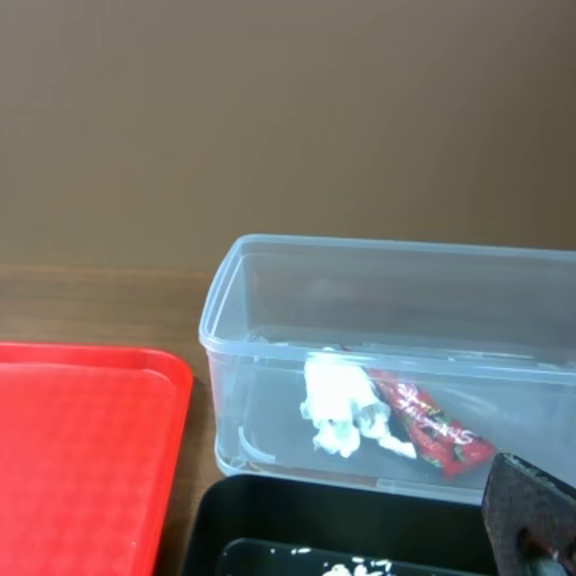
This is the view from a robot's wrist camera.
the red tray at x=68, y=413 lateral side:
left
the red tray at x=68, y=413 distance along gripper axis:
245 mm
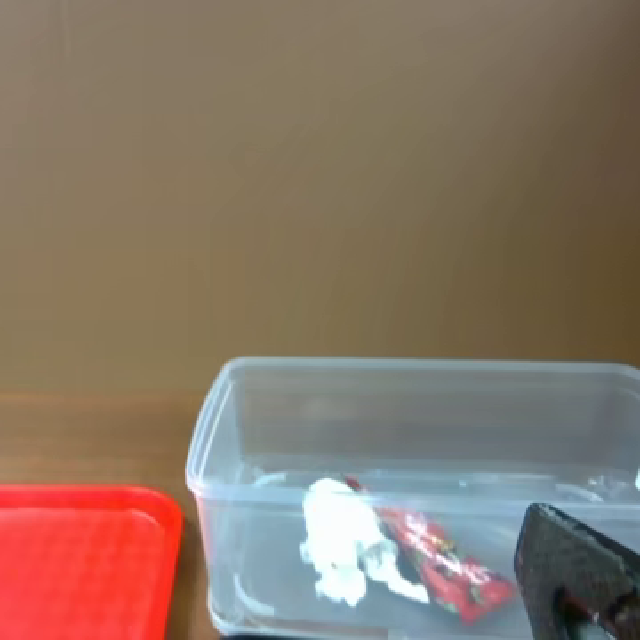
the red tray at x=73, y=544 lateral side:
left
the red tray at x=73, y=544 distance along gripper axis:
235 mm
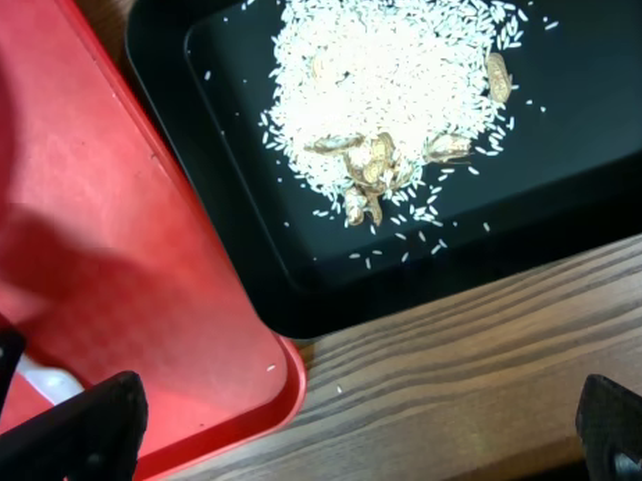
the red tray at x=82, y=252 lateral side:
left
the red tray at x=82, y=252 distance along gripper axis:
177 mm
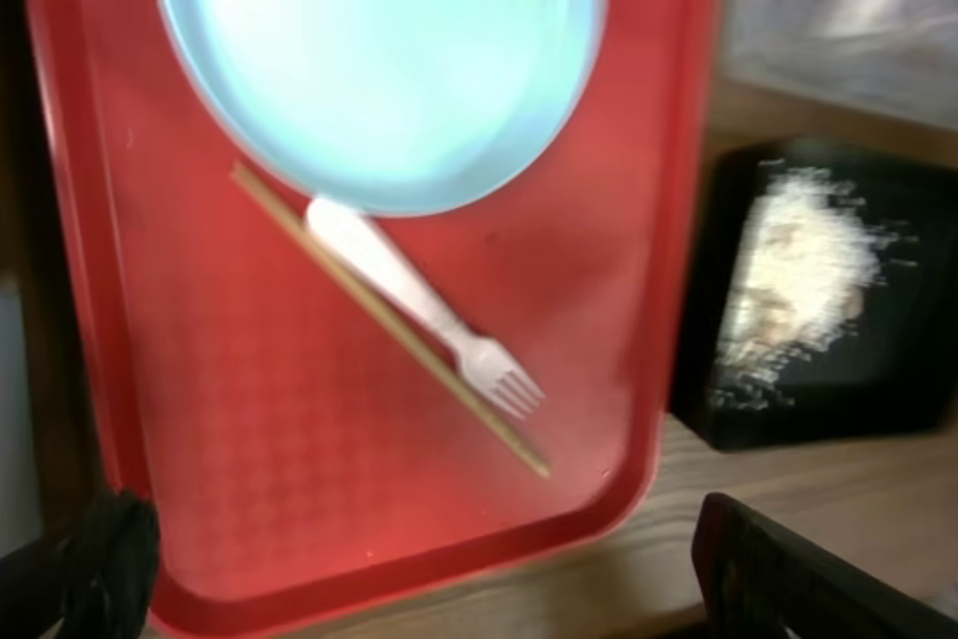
the red tray at x=341, y=494 lateral side:
left
the red tray at x=341, y=494 distance along gripper axis:
155 mm
